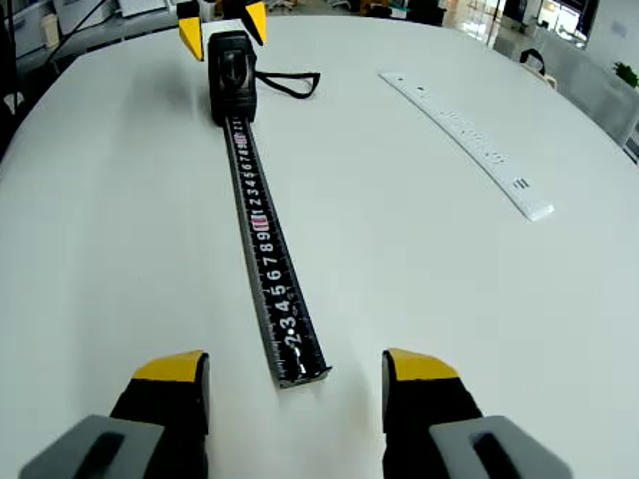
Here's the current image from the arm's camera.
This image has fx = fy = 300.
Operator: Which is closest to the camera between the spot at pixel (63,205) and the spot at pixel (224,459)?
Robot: spot at pixel (224,459)
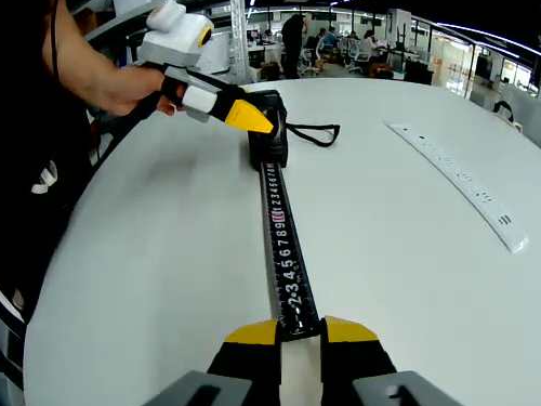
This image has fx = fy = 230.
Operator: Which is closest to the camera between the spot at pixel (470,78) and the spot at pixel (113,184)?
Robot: spot at pixel (113,184)
